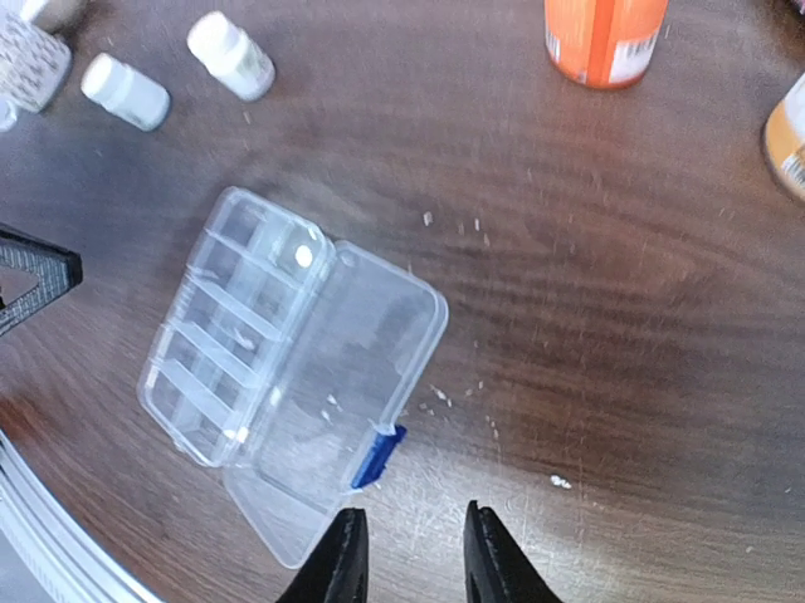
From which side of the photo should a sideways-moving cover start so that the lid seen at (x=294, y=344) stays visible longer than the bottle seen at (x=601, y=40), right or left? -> right
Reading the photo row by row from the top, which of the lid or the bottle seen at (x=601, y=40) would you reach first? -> the bottle
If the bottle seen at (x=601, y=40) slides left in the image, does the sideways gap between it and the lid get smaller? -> yes
